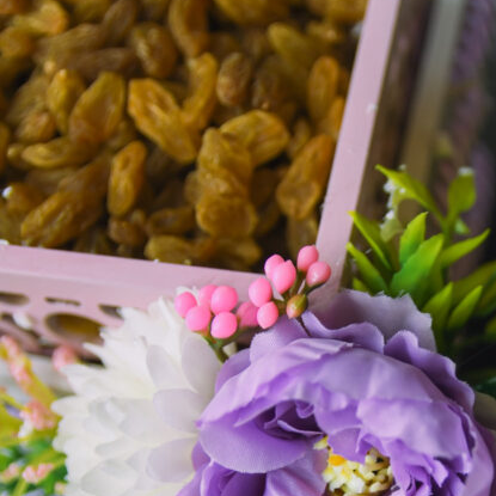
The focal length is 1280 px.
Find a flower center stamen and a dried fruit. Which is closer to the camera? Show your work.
Flower center stamen: pixel (356, 476), depth: about 27.1 cm
Dried fruit: pixel (306, 178), depth: about 32.4 cm
Comparison: 27.1 < 32.4
Closer to the camera: flower center stamen
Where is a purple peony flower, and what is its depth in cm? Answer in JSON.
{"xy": [349, 475], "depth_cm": 27.1}
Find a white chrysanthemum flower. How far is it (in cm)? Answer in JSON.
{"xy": [140, 447], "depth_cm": 27.9}
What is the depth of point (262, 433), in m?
0.26
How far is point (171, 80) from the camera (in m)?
0.35
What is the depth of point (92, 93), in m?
0.33
